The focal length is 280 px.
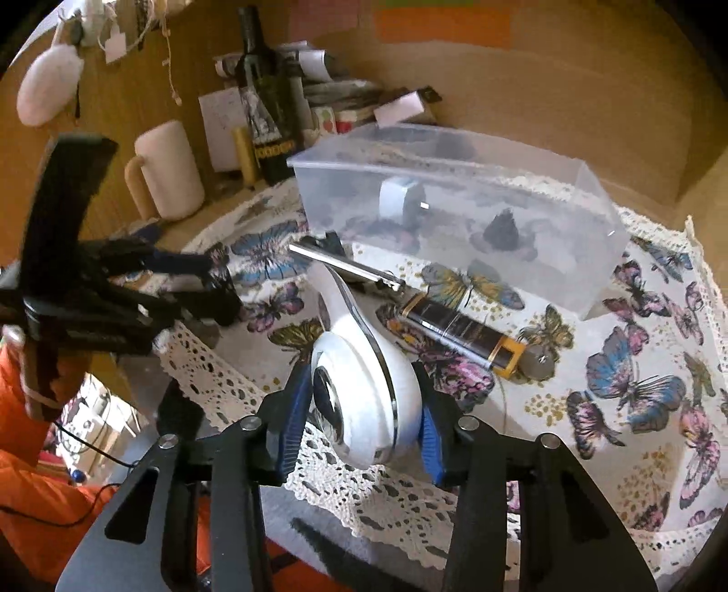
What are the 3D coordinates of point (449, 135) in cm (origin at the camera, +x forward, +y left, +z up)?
(26.0, -10.2, 18.4)

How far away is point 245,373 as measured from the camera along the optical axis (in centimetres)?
15.7

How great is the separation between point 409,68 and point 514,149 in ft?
0.762

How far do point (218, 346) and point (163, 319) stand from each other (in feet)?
0.186

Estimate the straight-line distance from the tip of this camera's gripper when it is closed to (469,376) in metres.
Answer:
0.062

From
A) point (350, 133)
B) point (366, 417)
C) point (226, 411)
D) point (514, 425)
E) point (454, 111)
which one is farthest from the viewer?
point (454, 111)

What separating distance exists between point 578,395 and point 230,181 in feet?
1.808

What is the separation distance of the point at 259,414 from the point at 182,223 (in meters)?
0.385

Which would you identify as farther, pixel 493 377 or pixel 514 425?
pixel 493 377

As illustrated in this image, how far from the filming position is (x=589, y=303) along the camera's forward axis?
148 millimetres

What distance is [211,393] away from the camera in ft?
0.483

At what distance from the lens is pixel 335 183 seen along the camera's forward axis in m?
0.200

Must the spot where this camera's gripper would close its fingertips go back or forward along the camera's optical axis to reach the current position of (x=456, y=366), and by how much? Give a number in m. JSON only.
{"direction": "forward", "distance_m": 0.019}

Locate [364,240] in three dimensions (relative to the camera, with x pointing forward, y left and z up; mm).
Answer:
(229, -6, 51)

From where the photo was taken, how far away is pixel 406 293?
0.191 m

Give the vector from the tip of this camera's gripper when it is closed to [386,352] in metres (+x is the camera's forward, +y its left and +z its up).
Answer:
(-0.029, -0.009, 0.018)

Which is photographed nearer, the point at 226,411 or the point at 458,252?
the point at 226,411

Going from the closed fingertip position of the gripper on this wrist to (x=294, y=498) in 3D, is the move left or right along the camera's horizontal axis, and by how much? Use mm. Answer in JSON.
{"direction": "left", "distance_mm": 30}

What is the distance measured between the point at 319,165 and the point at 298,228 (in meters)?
0.085

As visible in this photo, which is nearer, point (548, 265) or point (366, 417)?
point (366, 417)

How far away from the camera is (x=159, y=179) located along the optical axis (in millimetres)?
298

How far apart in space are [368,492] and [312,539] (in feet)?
0.114

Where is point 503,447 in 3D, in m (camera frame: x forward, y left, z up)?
(0.062, -0.040, -0.040)

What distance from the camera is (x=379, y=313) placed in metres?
0.183

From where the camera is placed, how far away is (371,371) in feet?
0.313

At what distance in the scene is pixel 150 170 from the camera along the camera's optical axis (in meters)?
0.281

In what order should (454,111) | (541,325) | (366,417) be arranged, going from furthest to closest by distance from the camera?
(454,111) → (541,325) → (366,417)
